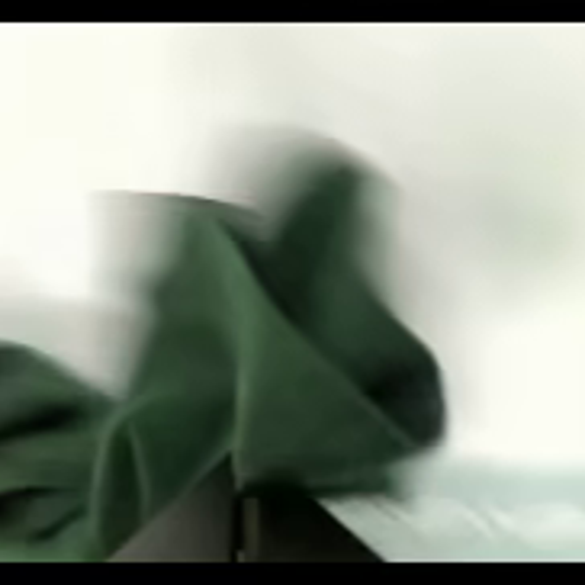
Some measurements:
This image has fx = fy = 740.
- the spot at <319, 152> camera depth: 21.8 centimetres
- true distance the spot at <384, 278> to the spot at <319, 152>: 4.1 centimetres
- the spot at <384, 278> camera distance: 21.9 centimetres
